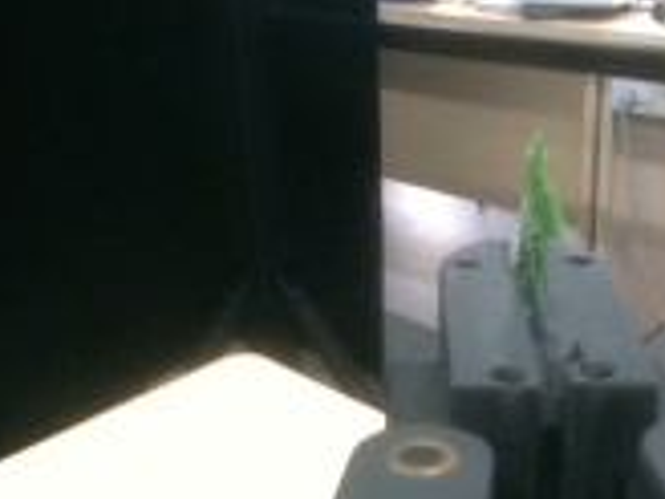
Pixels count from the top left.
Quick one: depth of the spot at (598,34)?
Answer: That's 1.15 metres.
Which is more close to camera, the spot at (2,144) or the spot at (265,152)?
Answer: The spot at (2,144) is the nearer one.
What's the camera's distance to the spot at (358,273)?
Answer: Depth: 1.61 metres.
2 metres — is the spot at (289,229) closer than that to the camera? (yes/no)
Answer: Yes
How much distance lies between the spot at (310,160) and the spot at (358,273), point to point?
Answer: roughly 0.22 metres
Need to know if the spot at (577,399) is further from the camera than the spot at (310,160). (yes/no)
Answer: No
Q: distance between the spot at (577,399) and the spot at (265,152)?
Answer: I'd say 1.53 metres.
